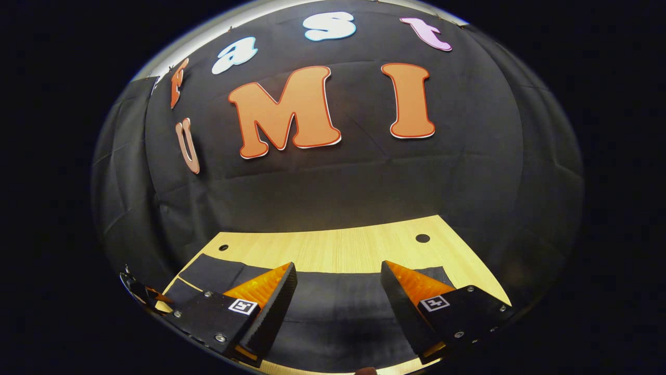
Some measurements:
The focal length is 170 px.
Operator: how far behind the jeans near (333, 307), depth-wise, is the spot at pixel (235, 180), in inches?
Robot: Close to 9.7in.
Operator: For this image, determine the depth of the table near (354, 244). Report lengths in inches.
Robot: Its depth is about 22.1in.
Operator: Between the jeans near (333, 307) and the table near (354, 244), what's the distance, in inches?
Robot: My estimate is 11.3in.
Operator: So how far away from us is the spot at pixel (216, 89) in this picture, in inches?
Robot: 14.8in.
